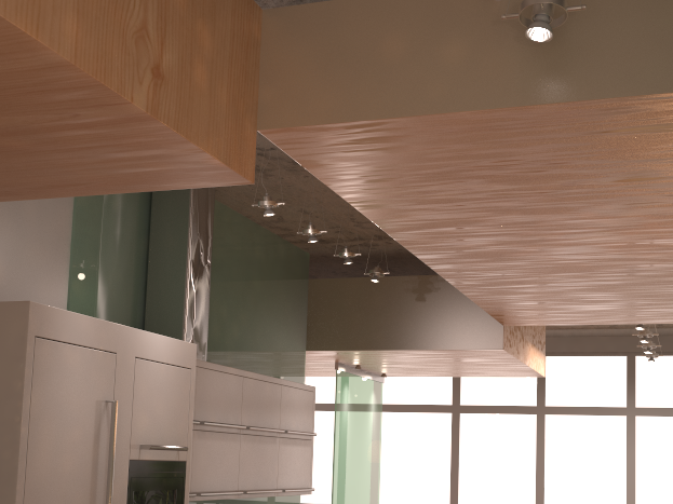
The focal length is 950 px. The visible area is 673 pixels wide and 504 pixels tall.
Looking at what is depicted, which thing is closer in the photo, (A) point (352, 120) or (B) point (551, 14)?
(B) point (551, 14)

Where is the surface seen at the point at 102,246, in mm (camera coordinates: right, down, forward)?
(-1204, -24, 4954)

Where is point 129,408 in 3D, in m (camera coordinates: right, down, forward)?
(-0.84, 0.63, 3.83)

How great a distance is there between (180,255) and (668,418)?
7239mm

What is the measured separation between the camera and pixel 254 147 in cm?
305

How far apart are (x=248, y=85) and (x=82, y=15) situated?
86 cm

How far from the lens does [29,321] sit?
130 inches

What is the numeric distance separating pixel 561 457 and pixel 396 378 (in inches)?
87.2

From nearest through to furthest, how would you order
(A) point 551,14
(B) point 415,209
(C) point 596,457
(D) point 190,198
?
(A) point 551,14 → (B) point 415,209 → (D) point 190,198 → (C) point 596,457

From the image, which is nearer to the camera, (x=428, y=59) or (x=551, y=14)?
(x=551, y=14)

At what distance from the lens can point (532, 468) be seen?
35.8 ft

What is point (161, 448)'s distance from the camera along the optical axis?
12.9 feet

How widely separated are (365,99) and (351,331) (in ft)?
14.9

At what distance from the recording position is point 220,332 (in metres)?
6.13

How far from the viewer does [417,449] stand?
1144 centimetres

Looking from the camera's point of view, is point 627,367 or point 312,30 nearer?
point 312,30

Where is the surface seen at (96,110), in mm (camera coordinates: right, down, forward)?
(-601, -351, 2456)

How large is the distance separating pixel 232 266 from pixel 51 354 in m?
2.99

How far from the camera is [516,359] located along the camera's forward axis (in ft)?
24.7

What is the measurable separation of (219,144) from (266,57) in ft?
1.43

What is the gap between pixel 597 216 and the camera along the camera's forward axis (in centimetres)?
391

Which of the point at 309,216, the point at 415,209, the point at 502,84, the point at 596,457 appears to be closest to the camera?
the point at 502,84

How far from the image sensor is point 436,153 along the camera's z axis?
3221mm
